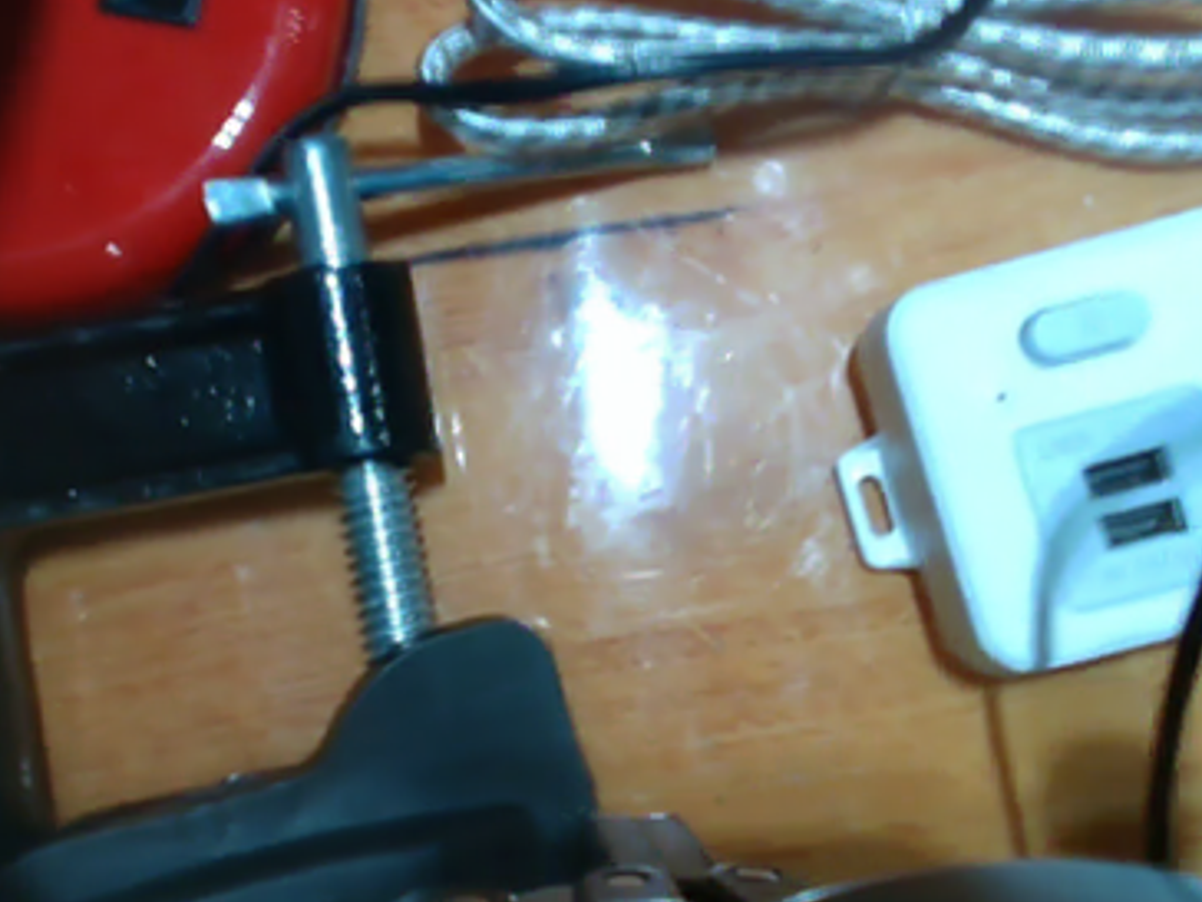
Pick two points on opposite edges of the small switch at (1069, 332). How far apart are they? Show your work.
Actual size ≈ 2.1 cm
Edge pixels: (1026, 344), (1150, 310)
Size in the image = √((1150 − 1026)² + (344 − 310)²) = 129 px
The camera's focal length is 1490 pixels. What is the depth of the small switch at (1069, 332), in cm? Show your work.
Distance from the camera = focal length × actual size ÷ size in the image = 1490 × 2.1 ÷ 129 = 24.3 cm
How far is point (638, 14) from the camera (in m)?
0.29
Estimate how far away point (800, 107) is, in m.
0.30
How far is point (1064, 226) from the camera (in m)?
0.29
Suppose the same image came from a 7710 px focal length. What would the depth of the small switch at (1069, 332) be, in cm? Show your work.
Distance from the camera = focal length × actual size ÷ size in the image = 7710 × 2.1 ÷ 129 = 125.5 cm
